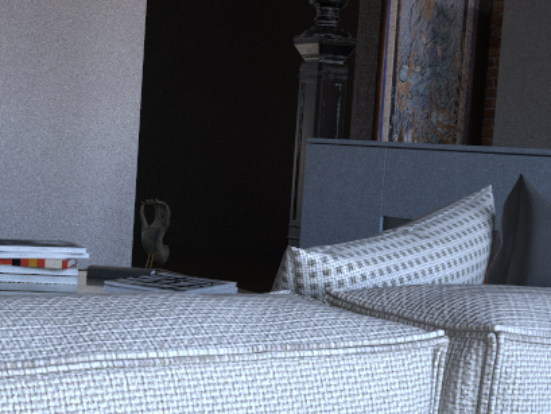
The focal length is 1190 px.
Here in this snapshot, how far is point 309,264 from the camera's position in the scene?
1.38 m

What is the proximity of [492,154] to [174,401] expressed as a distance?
315cm

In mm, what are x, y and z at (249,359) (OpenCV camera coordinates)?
(-22, 127, 999)

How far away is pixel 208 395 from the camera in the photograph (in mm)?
967

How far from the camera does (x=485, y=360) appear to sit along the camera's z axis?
1148 mm

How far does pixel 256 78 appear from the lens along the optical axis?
8.50m

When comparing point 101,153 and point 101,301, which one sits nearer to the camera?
point 101,301

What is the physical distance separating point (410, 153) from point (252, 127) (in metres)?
4.28

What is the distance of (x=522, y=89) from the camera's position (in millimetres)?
7021

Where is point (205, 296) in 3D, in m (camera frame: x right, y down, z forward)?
(-0.06, 0.08, 1.10)

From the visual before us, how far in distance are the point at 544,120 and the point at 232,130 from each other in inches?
102

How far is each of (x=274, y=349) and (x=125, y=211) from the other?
5.80 metres

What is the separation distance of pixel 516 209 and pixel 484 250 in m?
0.07

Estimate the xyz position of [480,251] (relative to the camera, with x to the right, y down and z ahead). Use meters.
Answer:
(0.27, 0.06, 1.63)

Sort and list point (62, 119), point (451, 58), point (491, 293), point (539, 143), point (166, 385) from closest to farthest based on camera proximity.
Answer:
point (166, 385) < point (491, 293) < point (62, 119) < point (539, 143) < point (451, 58)

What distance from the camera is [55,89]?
645 centimetres

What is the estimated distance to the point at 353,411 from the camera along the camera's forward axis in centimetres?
105

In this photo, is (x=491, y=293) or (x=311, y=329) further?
(x=491, y=293)

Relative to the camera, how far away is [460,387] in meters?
1.16

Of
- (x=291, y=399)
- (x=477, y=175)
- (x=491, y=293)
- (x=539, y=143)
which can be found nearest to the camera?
(x=291, y=399)

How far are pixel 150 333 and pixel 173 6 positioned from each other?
8.70 metres

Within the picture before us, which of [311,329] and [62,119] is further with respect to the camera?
[62,119]

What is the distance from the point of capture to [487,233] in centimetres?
167
